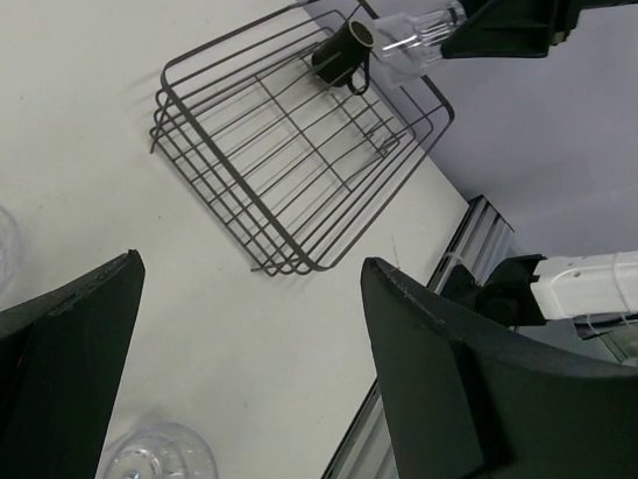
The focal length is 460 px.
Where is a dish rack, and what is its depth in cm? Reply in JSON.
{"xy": [295, 160], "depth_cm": 61.9}
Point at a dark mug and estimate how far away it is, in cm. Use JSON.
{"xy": [341, 55], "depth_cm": 65.4}
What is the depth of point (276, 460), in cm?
44.6
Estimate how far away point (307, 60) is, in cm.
72.7
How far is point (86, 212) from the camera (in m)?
0.447
